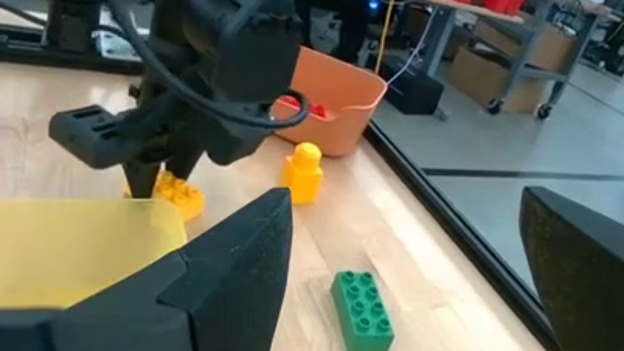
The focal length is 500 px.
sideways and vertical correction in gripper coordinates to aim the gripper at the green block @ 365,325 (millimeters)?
Go 4 mm to the left and 208 mm down.

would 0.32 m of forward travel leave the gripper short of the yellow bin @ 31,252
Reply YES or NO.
NO.

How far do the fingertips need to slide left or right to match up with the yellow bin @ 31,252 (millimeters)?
214 mm to the left or so.

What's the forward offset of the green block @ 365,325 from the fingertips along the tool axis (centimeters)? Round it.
Roughly 19 cm.

